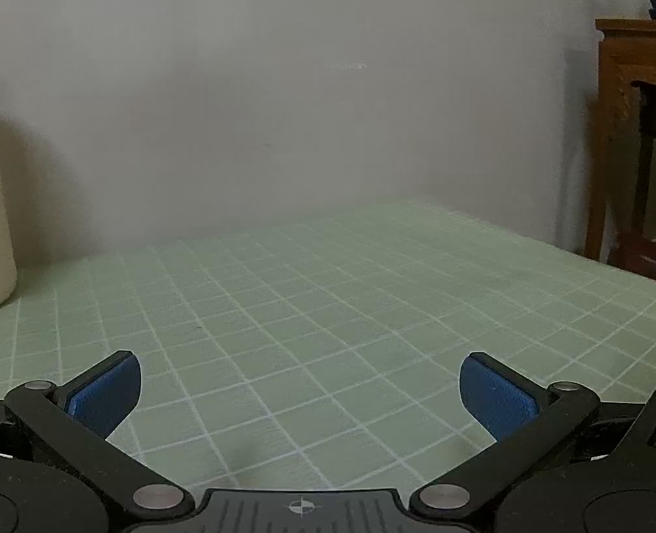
- Determine whether the spot at pixel [551, 99] is positioned farther from the camera than the spot at pixel [247, 474]. (Y/N)
- Y
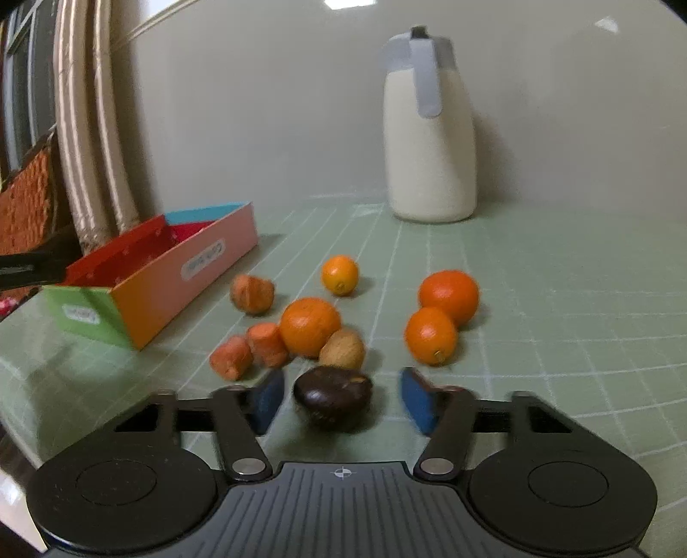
- Determine whether the spot at pixel [429, 197] is positioned farther from the camera than the spot at pixel [109, 212]. (Y/N)
- N
